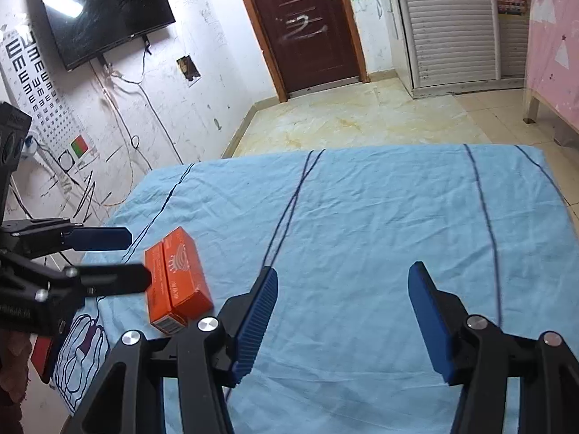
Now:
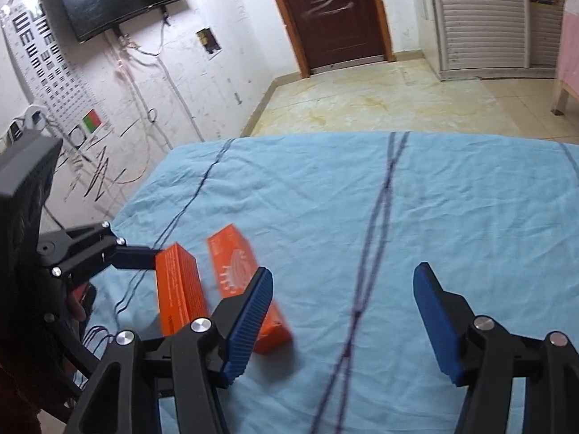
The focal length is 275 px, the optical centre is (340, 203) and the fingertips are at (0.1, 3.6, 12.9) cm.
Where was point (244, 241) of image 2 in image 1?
[190, 240]
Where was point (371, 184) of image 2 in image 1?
[285, 193]
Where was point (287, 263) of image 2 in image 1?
[217, 255]
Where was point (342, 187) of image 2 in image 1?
[264, 197]
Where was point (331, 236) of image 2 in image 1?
[249, 234]
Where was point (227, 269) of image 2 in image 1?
[173, 257]
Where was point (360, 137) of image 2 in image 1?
[287, 157]
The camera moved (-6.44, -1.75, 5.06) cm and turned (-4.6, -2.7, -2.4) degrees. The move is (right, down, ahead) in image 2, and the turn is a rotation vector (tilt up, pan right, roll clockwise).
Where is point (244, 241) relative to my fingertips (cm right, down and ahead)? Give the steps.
Match in image 1: (190, 240)
Lens distortion: too large to triangulate
Estimated depth ≈ 19.2 cm
Right of the camera ≈ -7.1 cm
Down from the camera ≈ 2.8 cm
From the fingertips = (right, down, depth) − fingertips = (-7.1, 2.8, 19.2) − (0.1, 3.6, 12.9) = (-7.2, -0.8, 6.3) cm
Between the fingers? no
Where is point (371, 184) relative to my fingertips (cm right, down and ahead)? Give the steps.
Match in image 1: (285, 193)
Lens distortion: small
With the camera's turn undone = (285, 193) rotated by (4.6, 2.7, 2.4) degrees = (299, 169)
Shift in x = 299 − 371 = -72 px
Pixels from centre = 299 − 340 = -41 px
Depth = (focal length × move right − pixels from centre × move ahead) / shift = (275 × (-6.44) − (-41) × 5.06) / (-72) = (-1771 − (-207.46)) / (-72) = -1563.54 / (-72) = 21.7 cm
Right of the camera = (x − centre x) × depth / focal length = (371 − 340) × 21.7 / 275 = 2.4 cm
Down from the camera = (y − centre y) × depth / focal length = (184 − 203) × 21.7 / 275 = -1.5 cm
From the fingertips = (right, down, depth) − fingertips = (2.4, -1.5, 21.7) − (0.1, 3.6, 12.9) = (2.3, -5.1, 8.8) cm
Between the fingers? no
